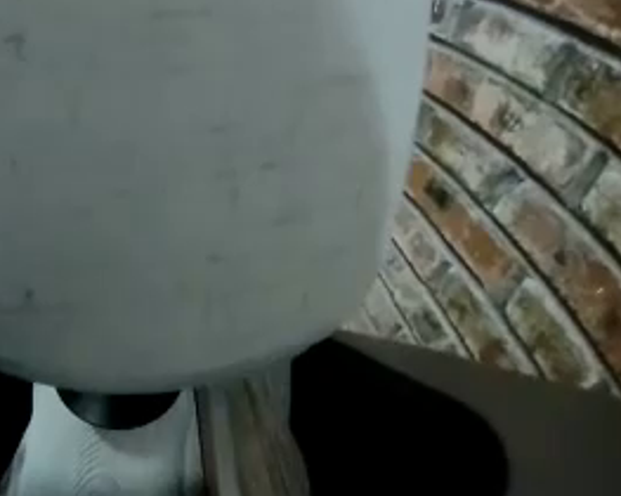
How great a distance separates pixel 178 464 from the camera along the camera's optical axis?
255 millimetres

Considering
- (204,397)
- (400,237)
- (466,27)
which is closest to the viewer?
(204,397)

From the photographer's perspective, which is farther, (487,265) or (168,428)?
(487,265)

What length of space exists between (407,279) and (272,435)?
350mm

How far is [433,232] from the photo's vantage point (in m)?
0.432

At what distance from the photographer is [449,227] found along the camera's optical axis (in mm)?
411

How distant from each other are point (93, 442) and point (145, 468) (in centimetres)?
4.4

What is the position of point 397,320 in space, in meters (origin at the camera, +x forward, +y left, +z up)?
(0.504, -0.114, -0.093)

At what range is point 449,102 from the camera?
37.6 centimetres

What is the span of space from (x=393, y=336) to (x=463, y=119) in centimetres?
28.4

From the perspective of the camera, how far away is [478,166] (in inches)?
14.39

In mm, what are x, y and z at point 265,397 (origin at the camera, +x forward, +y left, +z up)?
(658, 67, -269)

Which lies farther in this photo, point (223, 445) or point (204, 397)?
point (204, 397)

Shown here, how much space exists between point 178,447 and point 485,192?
0.348 m

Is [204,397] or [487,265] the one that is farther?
[487,265]

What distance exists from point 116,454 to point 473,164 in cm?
40.3

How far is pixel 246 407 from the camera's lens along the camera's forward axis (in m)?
0.631

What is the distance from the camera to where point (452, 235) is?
410mm

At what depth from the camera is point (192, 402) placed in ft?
0.951

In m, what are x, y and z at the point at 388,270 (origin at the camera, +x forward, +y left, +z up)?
(0.510, -0.102, -0.030)

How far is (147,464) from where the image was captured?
0.246m

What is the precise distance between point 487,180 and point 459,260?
89 mm

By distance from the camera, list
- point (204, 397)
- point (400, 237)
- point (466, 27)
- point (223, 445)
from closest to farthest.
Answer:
point (223, 445)
point (204, 397)
point (466, 27)
point (400, 237)
